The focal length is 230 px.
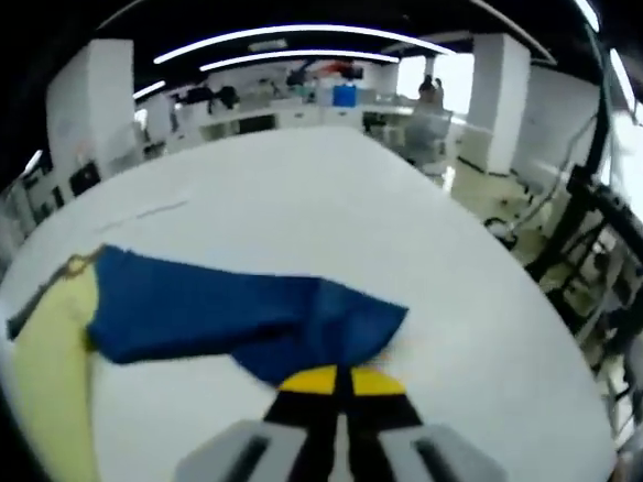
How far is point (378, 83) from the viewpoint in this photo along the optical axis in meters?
5.250

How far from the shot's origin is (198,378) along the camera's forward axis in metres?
0.130

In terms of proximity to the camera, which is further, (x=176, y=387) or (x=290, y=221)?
(x=290, y=221)

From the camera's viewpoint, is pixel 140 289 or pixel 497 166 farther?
pixel 497 166

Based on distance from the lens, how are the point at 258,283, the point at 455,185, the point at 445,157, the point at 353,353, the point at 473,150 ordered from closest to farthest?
the point at 353,353 → the point at 258,283 → the point at 445,157 → the point at 455,185 → the point at 473,150

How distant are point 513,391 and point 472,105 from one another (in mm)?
4603

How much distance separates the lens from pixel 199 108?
1890 mm

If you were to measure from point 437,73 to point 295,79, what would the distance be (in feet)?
11.567

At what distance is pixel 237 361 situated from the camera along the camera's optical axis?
140 mm

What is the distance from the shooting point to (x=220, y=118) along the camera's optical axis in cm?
200.4

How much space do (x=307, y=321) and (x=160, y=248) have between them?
0.791 feet

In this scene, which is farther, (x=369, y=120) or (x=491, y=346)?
(x=369, y=120)

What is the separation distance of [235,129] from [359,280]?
3355mm

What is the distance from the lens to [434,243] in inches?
9.55

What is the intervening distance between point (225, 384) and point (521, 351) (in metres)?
0.237

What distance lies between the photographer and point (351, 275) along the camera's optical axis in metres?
0.209

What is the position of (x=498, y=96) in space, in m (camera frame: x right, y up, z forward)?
(2.717, 2.428, 2.335)

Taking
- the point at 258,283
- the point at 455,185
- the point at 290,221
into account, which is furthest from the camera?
the point at 455,185

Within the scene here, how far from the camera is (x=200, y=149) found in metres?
0.756

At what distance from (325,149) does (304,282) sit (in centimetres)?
47.0

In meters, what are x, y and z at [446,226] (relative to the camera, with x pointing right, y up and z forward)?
(0.162, 0.022, 0.272)

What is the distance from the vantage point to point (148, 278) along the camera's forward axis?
20.7cm

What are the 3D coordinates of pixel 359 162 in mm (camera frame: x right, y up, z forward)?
(79, 170, 473)
